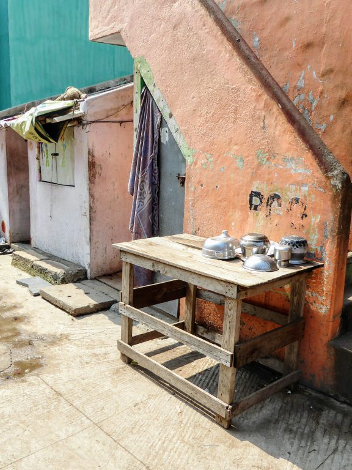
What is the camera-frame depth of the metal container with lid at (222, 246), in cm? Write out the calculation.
Edge pixels: (202, 246), (237, 246)
True span across the view ~ 27.2 cm
Span in the image = 237 - 202 = 35 px
Focal length ~ 430 px
Depth = focal length * true span / span in the image = 430 * 27.2 / 35 = 334.2 cm
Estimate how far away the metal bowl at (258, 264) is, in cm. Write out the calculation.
Edge pixels: (242, 264), (278, 267)
True span across the view ~ 25.0 cm
Span in the image = sqrt((278 - 242)**2 + (267 - 264)**2) = 36 px
Depth = focal length * true span / span in the image = 430 * 25.0 / 36 = 298.6 cm
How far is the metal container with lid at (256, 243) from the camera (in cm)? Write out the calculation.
Edge pixels: (239, 245), (269, 245)
True span across the view ~ 22.9 cm
Span in the image = 269 - 239 = 30 px
Depth = focal length * true span / span in the image = 430 * 22.9 / 30 = 328.2 cm
